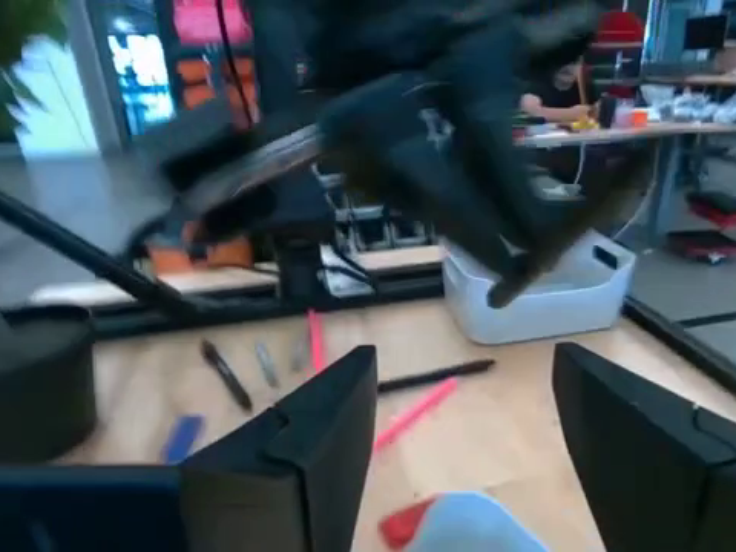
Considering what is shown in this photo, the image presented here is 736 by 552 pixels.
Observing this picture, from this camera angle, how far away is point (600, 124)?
8.293 feet

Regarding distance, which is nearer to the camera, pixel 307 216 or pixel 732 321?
pixel 307 216

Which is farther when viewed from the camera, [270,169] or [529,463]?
[529,463]

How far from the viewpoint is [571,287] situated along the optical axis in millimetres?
611

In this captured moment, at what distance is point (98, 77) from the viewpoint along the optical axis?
489.4 cm

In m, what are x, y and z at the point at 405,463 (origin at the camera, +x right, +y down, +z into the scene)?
(0.029, 0.144, 0.377)

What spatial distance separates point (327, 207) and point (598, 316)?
32.3cm

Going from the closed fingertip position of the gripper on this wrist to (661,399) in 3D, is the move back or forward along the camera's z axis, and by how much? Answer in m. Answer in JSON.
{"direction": "back", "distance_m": 0.036}

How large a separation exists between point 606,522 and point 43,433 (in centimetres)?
44.0

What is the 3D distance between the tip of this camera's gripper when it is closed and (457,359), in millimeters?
406

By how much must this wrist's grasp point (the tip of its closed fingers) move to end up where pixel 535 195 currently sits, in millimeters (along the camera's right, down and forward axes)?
(32, -45, 46)

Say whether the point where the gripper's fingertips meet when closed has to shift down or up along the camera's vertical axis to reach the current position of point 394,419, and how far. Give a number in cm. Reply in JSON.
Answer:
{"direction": "down", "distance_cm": 10.4}

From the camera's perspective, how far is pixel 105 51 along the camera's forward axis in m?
4.816

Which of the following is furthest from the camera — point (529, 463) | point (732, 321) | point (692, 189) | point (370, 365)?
point (692, 189)

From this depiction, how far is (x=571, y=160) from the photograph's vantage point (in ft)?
8.567

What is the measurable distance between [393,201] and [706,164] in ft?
13.745

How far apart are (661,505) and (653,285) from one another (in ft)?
9.260

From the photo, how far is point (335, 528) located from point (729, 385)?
479 millimetres

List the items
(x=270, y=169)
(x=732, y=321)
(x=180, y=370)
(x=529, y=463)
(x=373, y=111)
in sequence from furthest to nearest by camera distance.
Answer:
(x=732, y=321) > (x=180, y=370) > (x=529, y=463) > (x=270, y=169) > (x=373, y=111)

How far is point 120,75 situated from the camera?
488.3cm

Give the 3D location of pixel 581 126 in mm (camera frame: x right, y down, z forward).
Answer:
(1133, -793, 2521)

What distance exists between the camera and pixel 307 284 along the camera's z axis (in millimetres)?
612

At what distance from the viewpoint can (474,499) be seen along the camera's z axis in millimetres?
242

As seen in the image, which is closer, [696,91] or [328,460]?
[328,460]

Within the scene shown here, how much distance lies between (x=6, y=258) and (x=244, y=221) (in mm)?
3725

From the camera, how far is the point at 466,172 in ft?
0.565

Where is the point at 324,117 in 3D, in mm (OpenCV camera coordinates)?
(-13, -49, 155)
